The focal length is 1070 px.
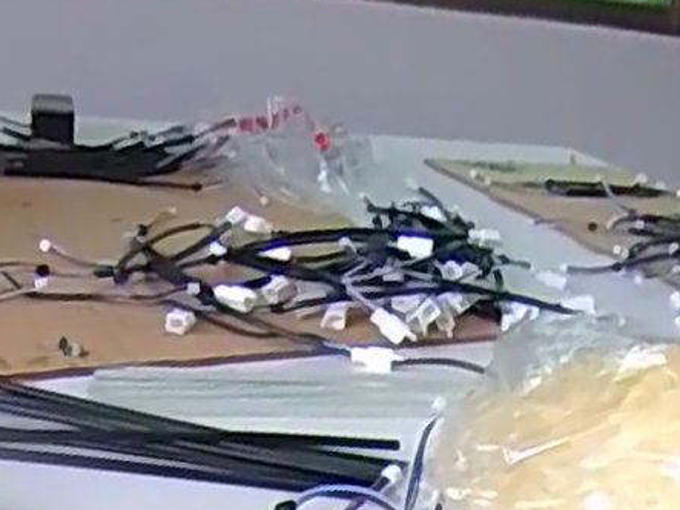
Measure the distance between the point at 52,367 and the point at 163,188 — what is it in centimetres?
61.6

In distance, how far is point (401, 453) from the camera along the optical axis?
2.162ft

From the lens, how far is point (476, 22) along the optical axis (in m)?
2.845

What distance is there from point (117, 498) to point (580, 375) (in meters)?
0.283

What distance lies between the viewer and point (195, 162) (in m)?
1.387

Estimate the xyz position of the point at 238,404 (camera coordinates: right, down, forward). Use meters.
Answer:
(-0.068, 0.101, 0.730)

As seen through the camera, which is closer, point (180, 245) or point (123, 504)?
point (123, 504)

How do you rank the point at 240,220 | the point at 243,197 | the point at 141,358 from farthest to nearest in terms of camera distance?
the point at 243,197
the point at 240,220
the point at 141,358

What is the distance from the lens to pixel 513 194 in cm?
157.5

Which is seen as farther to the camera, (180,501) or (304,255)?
(304,255)

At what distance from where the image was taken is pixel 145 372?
74.5 cm

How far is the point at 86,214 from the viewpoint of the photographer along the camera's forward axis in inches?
47.43

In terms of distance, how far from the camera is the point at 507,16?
2.879m

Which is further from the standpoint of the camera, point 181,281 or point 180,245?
point 180,245

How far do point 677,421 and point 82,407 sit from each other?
1.187 feet

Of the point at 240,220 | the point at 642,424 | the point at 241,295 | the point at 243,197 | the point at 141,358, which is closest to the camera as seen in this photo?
the point at 642,424

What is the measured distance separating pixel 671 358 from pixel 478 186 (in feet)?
3.079

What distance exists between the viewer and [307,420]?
2.390 feet

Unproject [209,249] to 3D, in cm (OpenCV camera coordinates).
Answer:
(-12.0, -0.5, 100.6)

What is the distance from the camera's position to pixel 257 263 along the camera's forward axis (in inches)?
38.53

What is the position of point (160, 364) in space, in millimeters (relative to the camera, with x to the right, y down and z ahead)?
(-127, 78, 770)

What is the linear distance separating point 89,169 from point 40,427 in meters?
0.736

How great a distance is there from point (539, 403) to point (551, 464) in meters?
0.043
